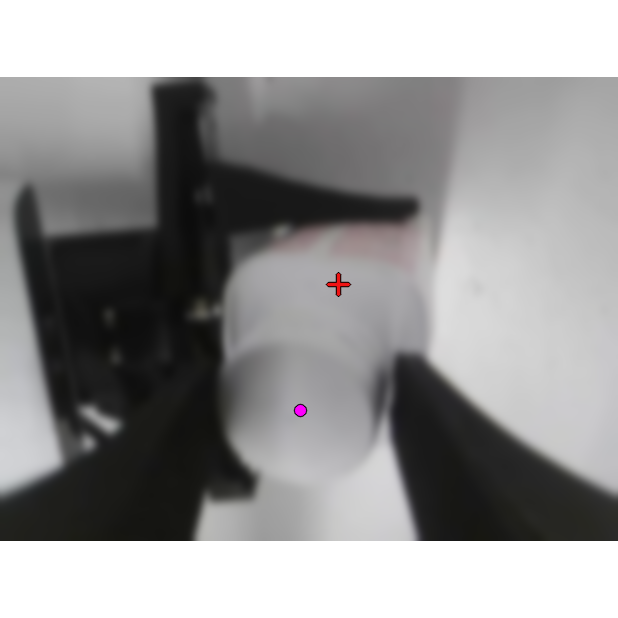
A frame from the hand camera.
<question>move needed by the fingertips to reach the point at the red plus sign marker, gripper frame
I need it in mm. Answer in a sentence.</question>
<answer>Measured from the fingertips in the gripper frame, the point at the red plus sign marker lies 8 millimeters to the right, 25 millimeters up and 10 millimeters forward.</answer>
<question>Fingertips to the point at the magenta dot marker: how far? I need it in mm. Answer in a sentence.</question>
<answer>The separation between the fingertips and the point at the magenta dot marker measures 18 millimeters.</answer>
